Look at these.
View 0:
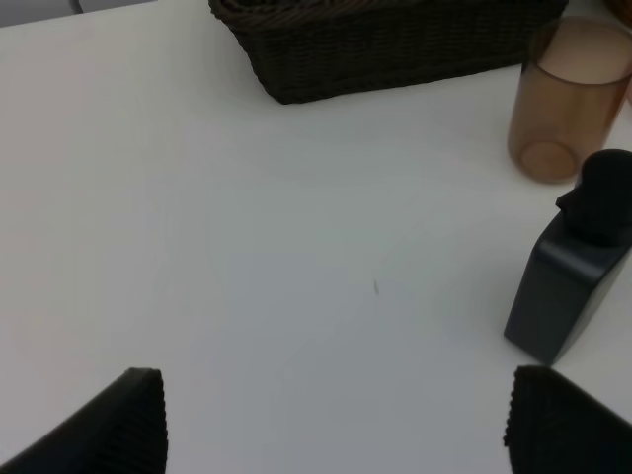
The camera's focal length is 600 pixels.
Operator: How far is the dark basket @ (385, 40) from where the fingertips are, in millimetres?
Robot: 379
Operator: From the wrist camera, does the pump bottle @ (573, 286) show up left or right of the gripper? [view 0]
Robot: right
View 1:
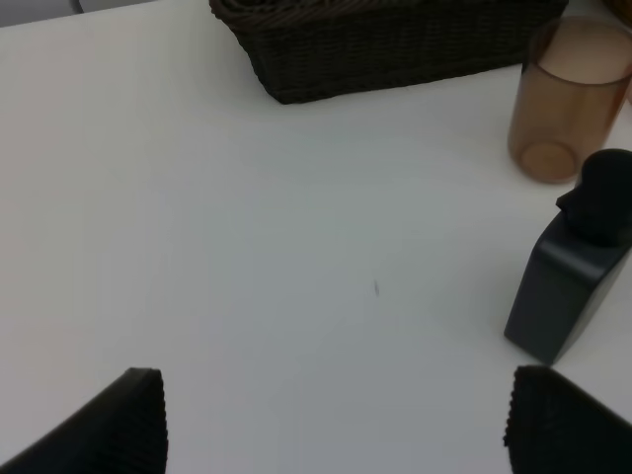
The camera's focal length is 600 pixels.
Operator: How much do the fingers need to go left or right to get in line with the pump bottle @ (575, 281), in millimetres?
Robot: right by 115
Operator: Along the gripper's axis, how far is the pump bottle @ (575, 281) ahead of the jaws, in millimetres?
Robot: 148
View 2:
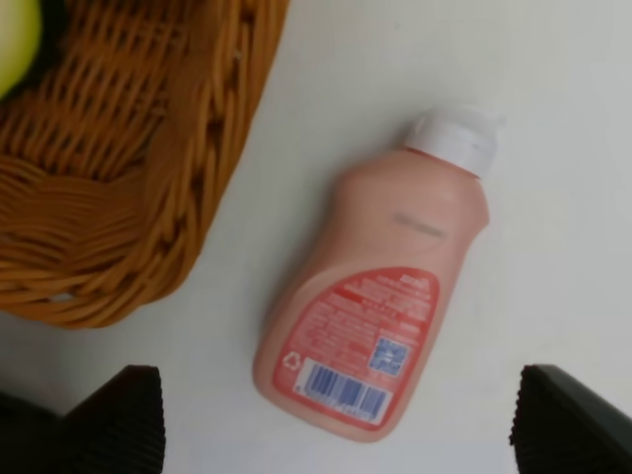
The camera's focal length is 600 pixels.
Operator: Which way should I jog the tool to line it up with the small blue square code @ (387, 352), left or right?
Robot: right
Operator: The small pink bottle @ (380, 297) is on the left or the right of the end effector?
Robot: right
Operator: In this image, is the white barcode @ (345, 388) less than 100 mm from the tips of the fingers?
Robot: yes
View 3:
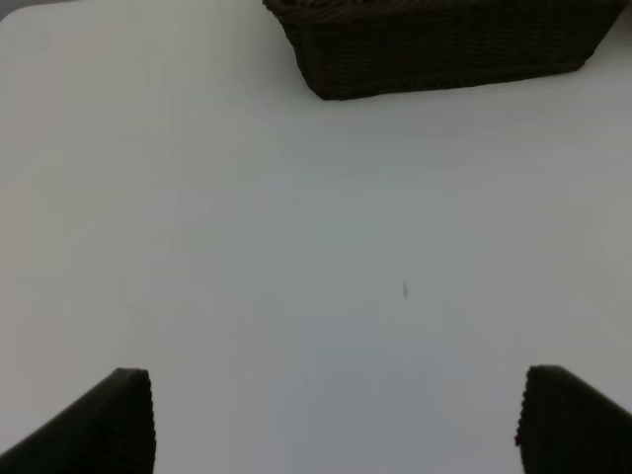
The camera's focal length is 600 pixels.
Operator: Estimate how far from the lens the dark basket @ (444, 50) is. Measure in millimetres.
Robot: 460
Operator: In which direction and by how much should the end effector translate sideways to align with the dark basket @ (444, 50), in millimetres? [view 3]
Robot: right by 92
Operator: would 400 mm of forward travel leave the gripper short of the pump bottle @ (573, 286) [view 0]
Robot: no
